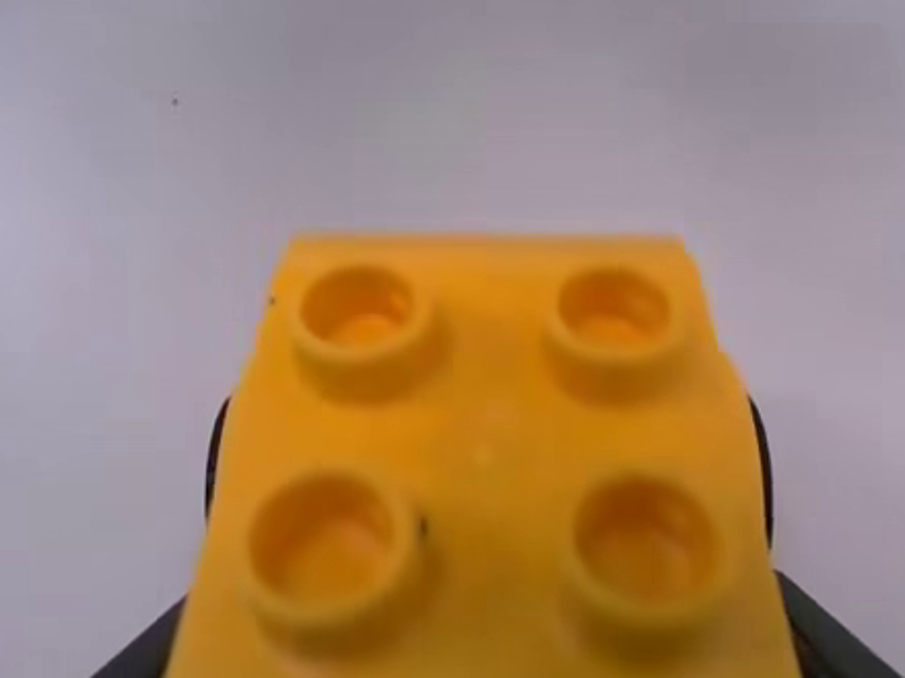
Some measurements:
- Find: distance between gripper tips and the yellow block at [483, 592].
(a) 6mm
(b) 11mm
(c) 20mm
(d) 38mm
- (d)
